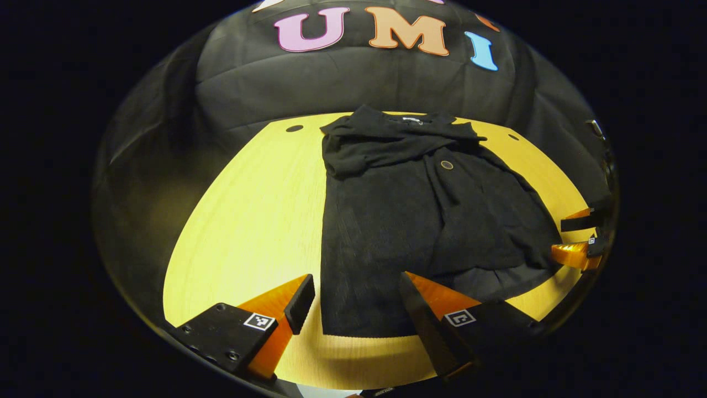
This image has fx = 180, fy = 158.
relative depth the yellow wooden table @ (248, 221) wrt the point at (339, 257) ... 4cm
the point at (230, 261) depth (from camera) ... 17cm
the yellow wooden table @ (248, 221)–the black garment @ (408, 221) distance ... 21cm
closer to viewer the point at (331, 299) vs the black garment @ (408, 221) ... the point at (331, 299)
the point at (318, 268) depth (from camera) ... 16cm
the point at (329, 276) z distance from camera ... 15cm
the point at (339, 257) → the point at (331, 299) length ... 5cm
